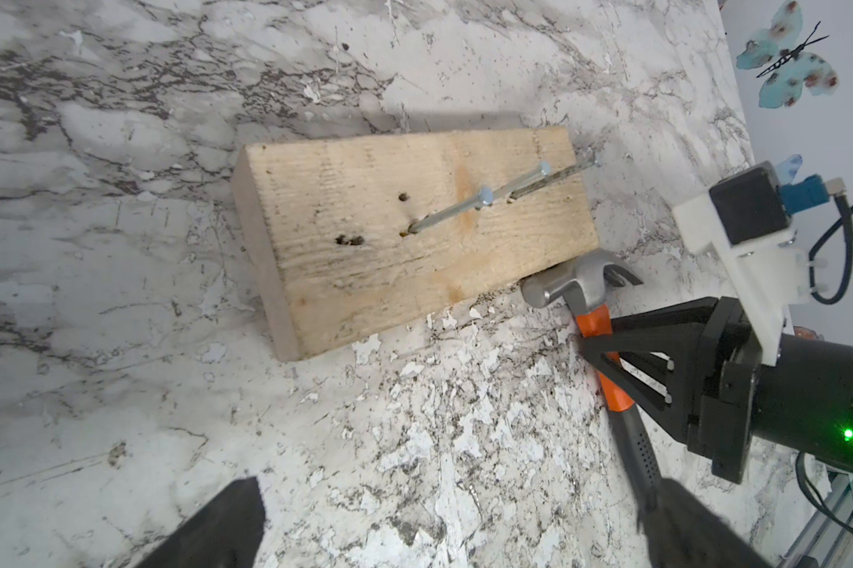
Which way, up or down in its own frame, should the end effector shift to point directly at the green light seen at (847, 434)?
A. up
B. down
B
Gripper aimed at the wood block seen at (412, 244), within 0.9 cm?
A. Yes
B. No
B
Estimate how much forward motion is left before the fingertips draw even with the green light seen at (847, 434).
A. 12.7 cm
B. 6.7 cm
B
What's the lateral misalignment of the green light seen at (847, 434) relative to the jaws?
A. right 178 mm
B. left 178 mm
A
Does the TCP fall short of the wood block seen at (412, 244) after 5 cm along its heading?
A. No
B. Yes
B
